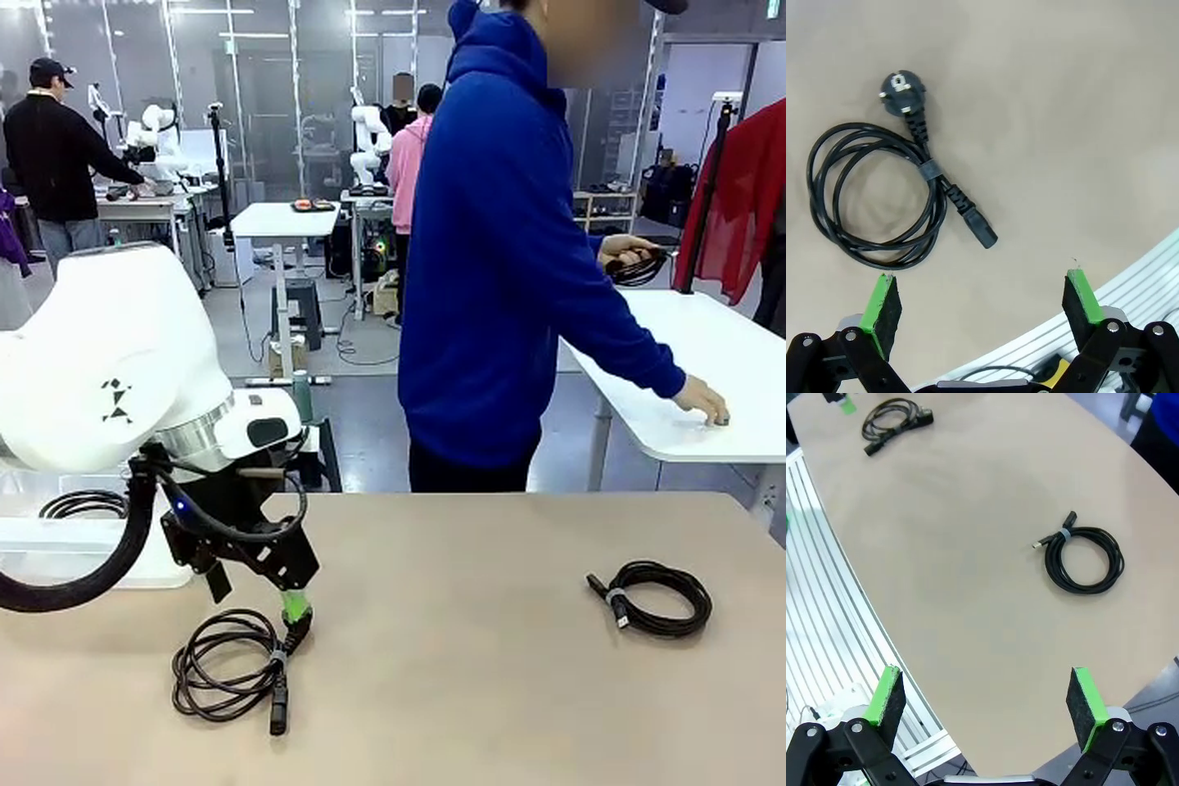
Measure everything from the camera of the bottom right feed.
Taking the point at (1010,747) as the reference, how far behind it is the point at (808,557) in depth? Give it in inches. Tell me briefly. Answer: It's 11.3 inches farther away.
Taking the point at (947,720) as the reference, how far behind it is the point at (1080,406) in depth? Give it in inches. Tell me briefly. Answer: It's 5.8 inches farther away.
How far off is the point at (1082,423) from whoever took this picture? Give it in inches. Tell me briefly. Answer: Roughly 21.5 inches.
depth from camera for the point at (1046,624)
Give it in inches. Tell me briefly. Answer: Looks like 17.4 inches.
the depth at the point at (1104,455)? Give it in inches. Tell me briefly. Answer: 20.5 inches.
